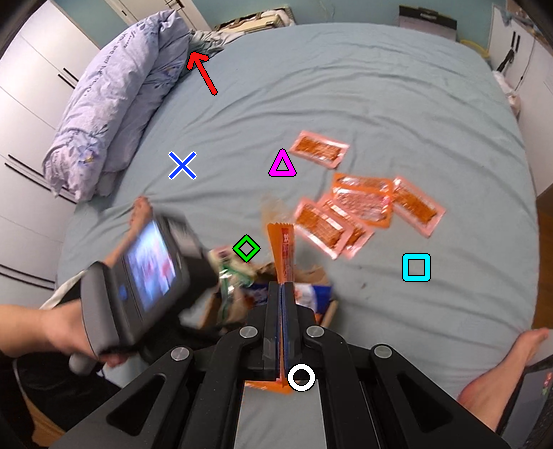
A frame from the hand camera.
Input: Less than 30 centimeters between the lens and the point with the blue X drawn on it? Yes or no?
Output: no
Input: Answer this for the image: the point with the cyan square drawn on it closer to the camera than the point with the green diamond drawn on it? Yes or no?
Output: yes
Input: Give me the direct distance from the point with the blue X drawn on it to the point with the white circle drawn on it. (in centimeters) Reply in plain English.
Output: approx 61.0 centimeters
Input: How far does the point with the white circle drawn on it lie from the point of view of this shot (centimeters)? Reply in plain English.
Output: It's 7.0 centimeters away.
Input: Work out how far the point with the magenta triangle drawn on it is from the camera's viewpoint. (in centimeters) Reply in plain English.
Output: Depth: 46.6 centimeters.
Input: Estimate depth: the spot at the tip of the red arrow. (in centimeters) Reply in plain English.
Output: It's about 83.9 centimeters away.
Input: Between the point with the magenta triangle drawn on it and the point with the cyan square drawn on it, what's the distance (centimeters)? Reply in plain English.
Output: The distance is about 34.1 centimeters.
